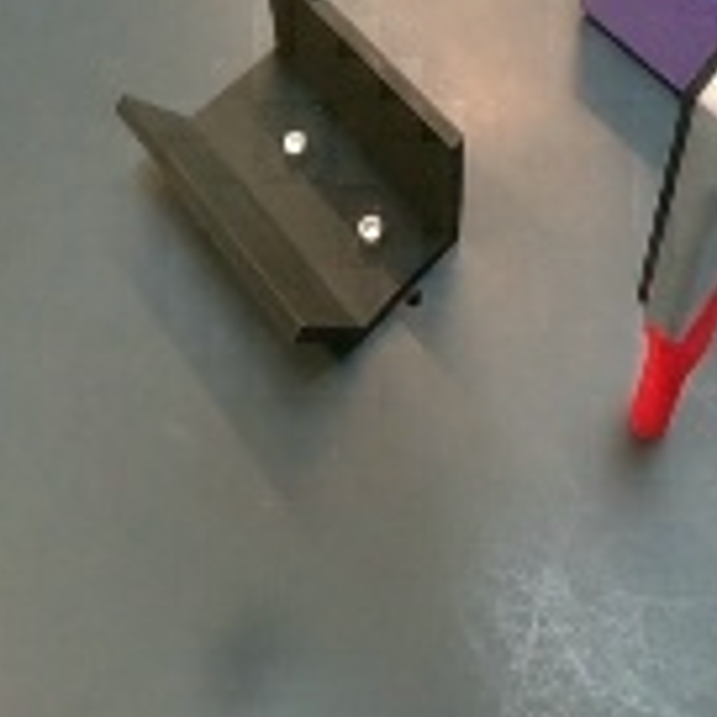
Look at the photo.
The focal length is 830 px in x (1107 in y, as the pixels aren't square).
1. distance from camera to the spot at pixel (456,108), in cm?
about 38.1 cm
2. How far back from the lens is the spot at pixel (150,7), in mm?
about 423 mm
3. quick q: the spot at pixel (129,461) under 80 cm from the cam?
yes
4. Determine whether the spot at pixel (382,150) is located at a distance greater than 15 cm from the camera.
yes
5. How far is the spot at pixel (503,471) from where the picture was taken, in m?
about 0.311 m
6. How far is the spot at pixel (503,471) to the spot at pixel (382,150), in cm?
about 11.8 cm
